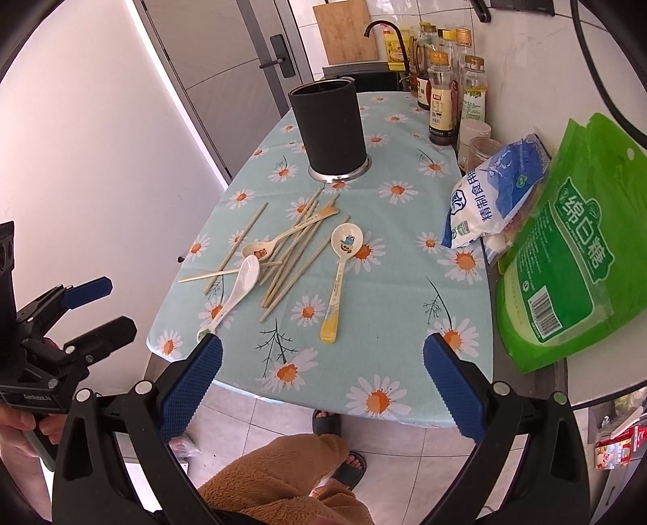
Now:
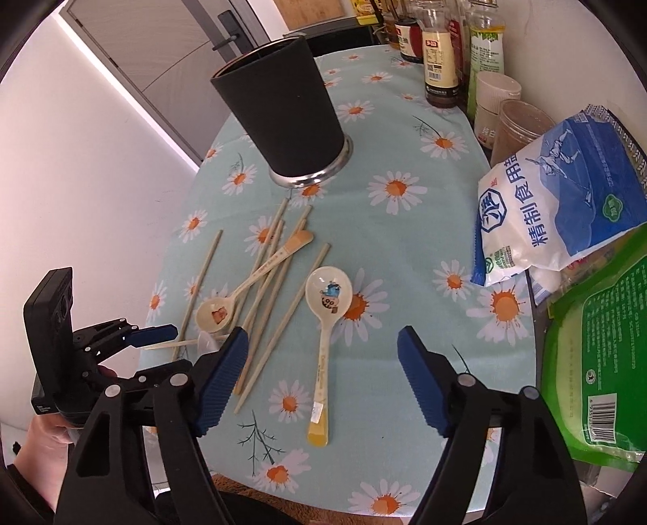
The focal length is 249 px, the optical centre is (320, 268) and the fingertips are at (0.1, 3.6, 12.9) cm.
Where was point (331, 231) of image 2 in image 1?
[351, 209]
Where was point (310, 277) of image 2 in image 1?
[336, 229]
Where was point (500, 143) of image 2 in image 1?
[469, 166]
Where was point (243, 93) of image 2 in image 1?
[309, 110]
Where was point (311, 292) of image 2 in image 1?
[335, 239]
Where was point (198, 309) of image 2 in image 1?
[242, 249]
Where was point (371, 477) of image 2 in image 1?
[366, 373]
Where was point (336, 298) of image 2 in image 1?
[351, 245]
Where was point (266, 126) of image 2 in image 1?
[318, 135]
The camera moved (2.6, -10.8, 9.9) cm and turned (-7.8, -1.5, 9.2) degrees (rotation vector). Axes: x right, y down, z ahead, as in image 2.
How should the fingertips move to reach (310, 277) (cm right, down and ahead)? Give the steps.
Same point in image 1: (336, 229)
Lens distortion: small
With the camera's turn undone = (336, 229) rotated by (7.8, 1.5, -9.2) degrees = (334, 191)
Shift in y = 191 − 277 = -86 px
Pixels from centre = 191 − 268 = -77 px
Depth = (focal length × move down − pixels from centre × move ahead) / shift = (249 × (-10.8) − (-77) × 9.9) / (-86) = (-2689.2 − (-762.3)) / (-86) = -1926.9 / (-86) = 22.4 cm
Right of the camera = (x − centre x) × depth / focal length = (310 − 320) × 22.4 / 249 = -0.9 cm
Down from the camera = (y − centre y) × depth / focal length = (277 − 268) × 22.4 / 249 = 0.8 cm
Offset = (right, down, depth) − fingertips = (-0.9, 0.8, 22.4) − (0.1, 3.6, 12.9) = (-1.0, -2.8, 9.5) cm
Is that point where the fingertips would close? no
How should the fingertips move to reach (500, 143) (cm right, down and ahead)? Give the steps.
Same point in image 1: (469, 166)
Lens distortion: too large to triangulate
Estimated depth ≈ 17.8 cm
Right of the camera ≈ 18.0 cm
Down from the camera ≈ -12.5 cm
Offset = (right, down, depth) − fingertips = (18.0, -12.5, 17.8) − (0.1, 3.6, 12.9) = (17.9, -16.1, 4.9) cm
Is that point where the fingertips would close? no
